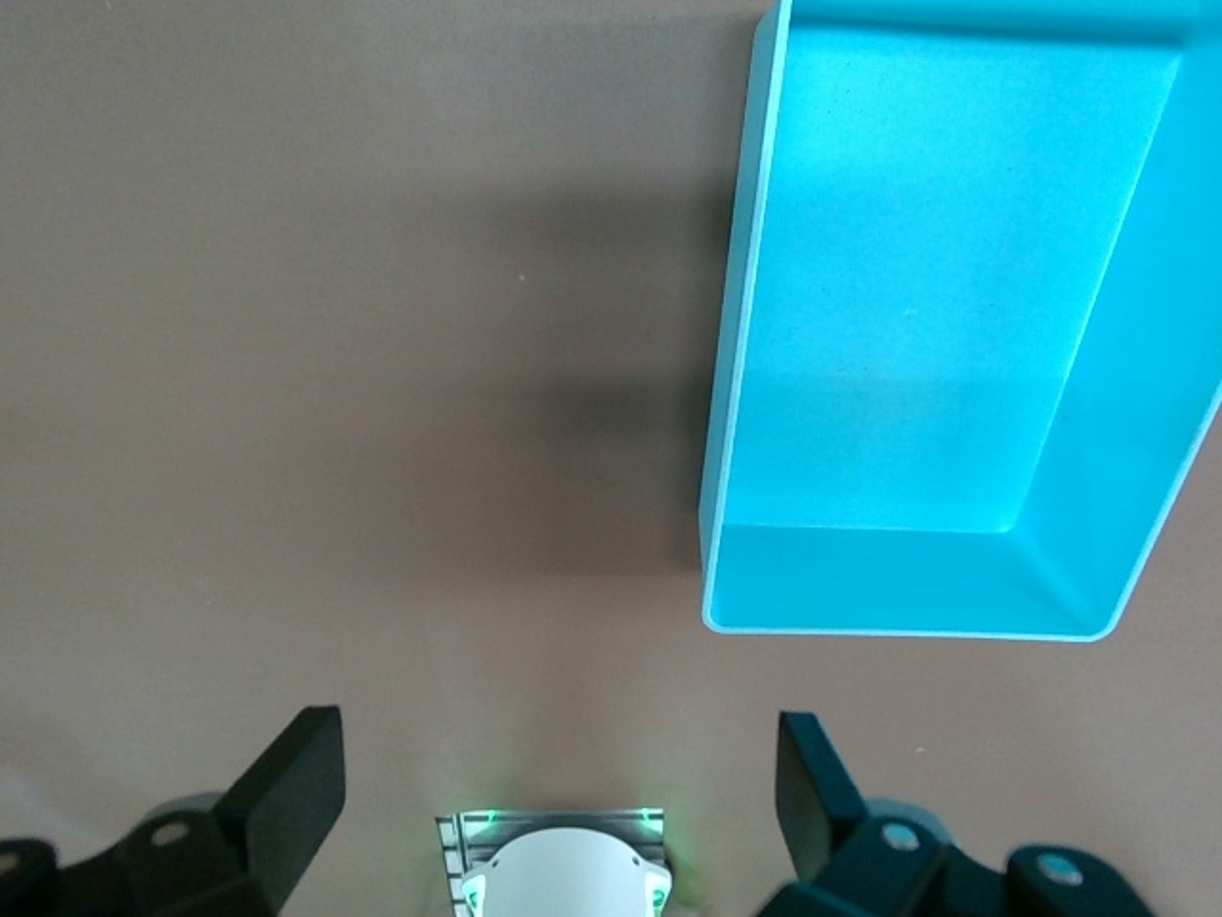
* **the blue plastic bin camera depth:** 0.453m.
